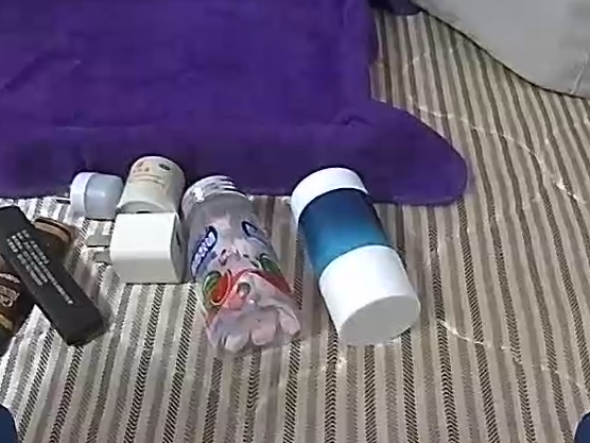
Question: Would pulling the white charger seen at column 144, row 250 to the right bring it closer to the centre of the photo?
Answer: yes

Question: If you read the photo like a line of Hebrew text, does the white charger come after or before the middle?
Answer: after

